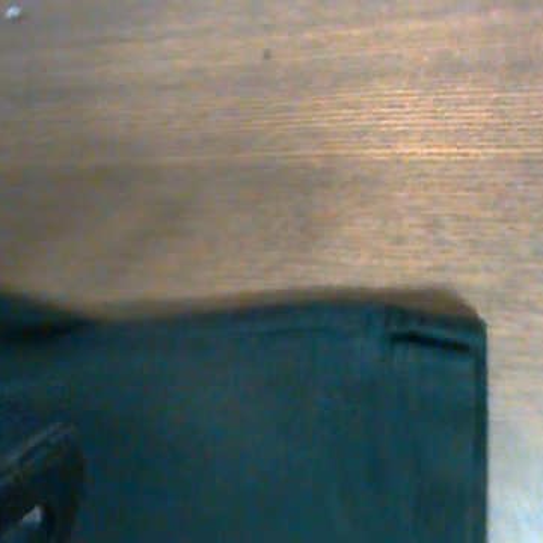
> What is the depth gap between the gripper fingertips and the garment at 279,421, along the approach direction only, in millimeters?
~87 mm
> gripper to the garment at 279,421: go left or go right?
left
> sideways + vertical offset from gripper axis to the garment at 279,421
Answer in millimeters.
left 12 mm / down 71 mm
